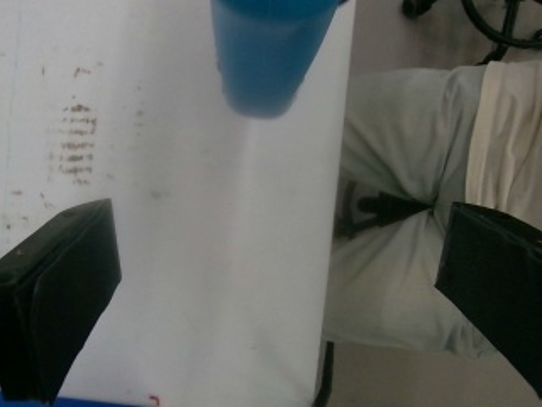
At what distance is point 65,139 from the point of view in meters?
0.318

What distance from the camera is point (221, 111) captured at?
13.04 inches

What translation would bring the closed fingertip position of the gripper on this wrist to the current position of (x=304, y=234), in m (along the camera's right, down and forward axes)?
(0.029, 0.021, 0.225)

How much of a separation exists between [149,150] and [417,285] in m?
0.360

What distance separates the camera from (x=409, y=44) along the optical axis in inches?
40.72

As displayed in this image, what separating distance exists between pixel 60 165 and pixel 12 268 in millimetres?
298

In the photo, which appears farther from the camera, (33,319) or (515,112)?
(515,112)

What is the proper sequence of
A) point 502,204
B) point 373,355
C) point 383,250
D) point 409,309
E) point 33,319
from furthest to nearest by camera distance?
point 373,355, point 383,250, point 409,309, point 502,204, point 33,319

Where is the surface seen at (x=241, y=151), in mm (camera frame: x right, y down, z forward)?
(-28, -47, 333)

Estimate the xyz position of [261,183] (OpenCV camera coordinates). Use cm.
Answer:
(-0.9, -1.8, 33.5)

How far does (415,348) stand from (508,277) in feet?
1.642

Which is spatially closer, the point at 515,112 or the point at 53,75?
the point at 53,75

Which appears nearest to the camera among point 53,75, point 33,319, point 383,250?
point 33,319

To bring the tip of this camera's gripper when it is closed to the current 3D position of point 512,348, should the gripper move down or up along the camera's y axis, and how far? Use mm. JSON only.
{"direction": "down", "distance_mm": 22}

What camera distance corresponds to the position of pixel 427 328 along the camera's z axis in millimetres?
479

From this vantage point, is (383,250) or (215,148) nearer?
(215,148)

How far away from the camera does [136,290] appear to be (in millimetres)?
325

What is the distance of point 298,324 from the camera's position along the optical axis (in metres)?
0.340

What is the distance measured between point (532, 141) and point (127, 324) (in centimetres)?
46.3

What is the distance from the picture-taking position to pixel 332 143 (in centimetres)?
34.1

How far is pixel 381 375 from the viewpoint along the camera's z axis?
1019 mm

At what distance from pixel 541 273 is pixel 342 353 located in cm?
102.2

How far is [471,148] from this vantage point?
45.6cm

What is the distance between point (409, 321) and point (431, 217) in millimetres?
147

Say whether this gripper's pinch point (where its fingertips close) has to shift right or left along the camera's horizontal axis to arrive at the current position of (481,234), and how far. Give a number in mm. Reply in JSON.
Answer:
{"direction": "right", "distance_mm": 46}

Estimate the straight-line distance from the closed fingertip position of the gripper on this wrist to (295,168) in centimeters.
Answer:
22.9

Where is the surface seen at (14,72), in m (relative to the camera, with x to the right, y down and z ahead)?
(-0.232, -0.119, 0.313)
